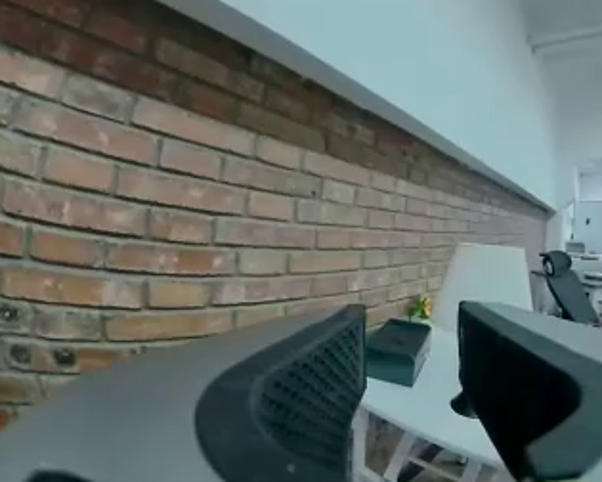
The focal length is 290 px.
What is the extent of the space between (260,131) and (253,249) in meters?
0.247

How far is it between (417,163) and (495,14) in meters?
1.088

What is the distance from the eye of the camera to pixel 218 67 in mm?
531

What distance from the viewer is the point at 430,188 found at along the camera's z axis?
39.67 inches

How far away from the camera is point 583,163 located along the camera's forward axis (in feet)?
7.399

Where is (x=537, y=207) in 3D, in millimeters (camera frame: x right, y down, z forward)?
(2319, -215, 2249)

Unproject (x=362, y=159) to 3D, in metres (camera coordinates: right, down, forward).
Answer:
(0.164, -0.225, 0.786)

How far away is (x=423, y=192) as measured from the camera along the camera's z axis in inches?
38.64

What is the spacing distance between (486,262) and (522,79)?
5.785 ft

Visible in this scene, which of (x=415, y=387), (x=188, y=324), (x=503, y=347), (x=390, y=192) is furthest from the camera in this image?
(x=390, y=192)

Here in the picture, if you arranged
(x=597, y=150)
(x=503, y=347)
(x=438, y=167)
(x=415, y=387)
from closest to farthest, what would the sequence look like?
(x=503, y=347) → (x=415, y=387) → (x=438, y=167) → (x=597, y=150)

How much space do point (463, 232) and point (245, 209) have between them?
1.031 metres

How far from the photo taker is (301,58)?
50.1 cm

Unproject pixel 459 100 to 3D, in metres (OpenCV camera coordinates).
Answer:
(0.531, -0.481, 0.815)

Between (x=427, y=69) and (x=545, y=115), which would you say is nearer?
(x=427, y=69)

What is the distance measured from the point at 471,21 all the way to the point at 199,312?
4.448 ft

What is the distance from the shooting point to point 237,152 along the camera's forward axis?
59.3 cm

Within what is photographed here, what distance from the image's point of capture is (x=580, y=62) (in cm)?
180.0

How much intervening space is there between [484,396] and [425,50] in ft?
2.895

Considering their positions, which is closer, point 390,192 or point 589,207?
point 390,192

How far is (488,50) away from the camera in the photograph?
94.5 cm

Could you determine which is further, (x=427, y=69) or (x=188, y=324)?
(x=427, y=69)

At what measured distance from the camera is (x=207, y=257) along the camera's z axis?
596mm
